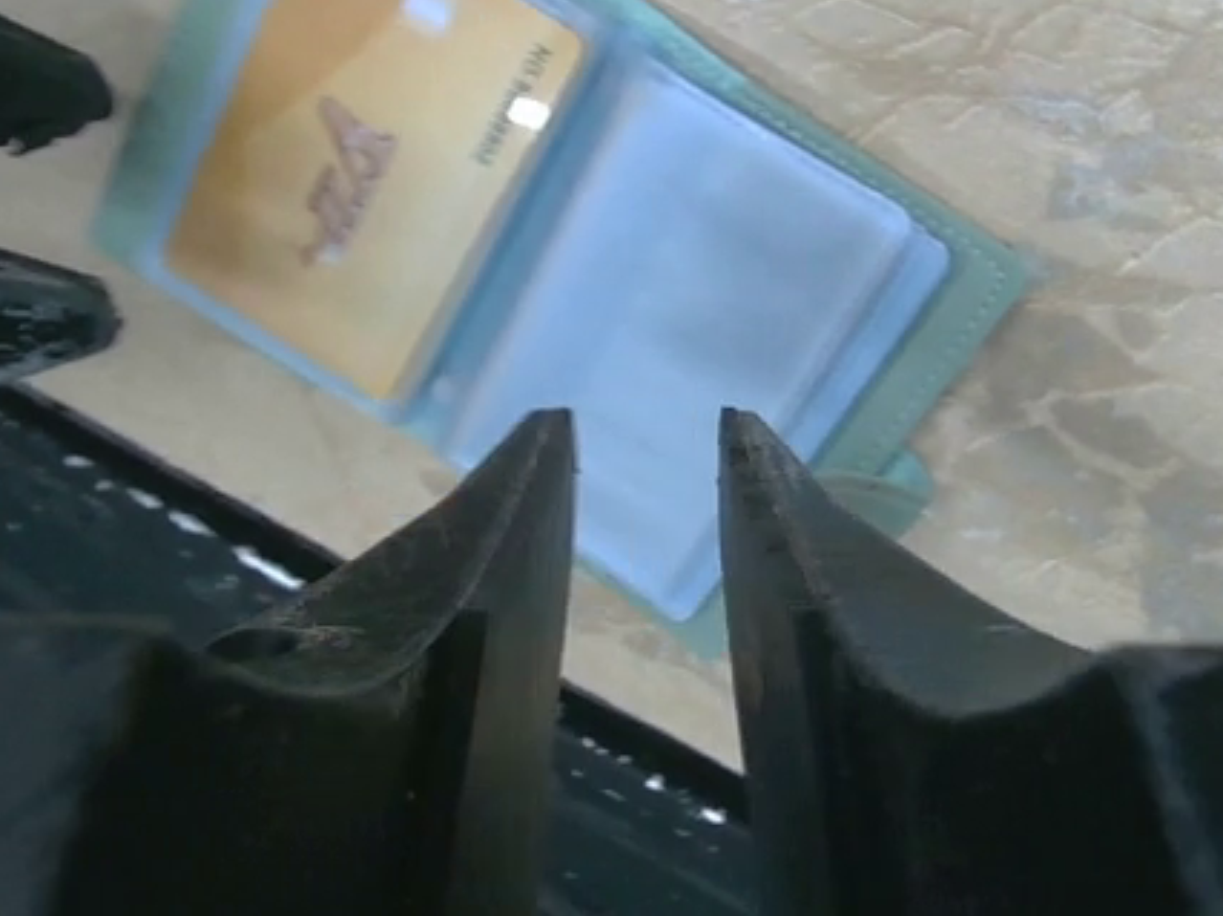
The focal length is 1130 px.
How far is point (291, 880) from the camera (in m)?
0.049
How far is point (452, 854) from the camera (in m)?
0.067
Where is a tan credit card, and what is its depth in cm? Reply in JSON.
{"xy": [394, 96], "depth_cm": 22.0}
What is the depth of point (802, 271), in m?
0.197
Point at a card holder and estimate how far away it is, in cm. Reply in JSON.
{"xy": [429, 156], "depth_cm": 21.9}
